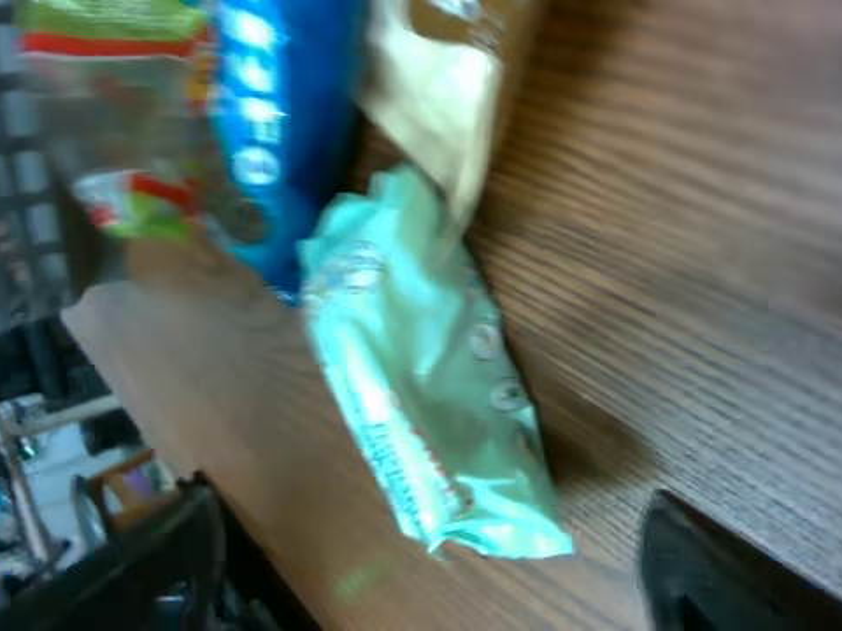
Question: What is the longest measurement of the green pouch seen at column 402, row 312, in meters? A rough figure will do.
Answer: around 0.12 meters

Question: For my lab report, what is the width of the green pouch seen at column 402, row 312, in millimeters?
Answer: Around 53 millimeters, I'd say.

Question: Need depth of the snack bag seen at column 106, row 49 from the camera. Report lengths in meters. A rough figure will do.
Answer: 0.23 meters.

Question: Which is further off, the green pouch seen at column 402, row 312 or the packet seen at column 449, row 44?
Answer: The green pouch, it's more distant.

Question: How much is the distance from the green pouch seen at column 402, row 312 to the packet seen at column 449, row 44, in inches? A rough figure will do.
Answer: Approximately 3 inches.

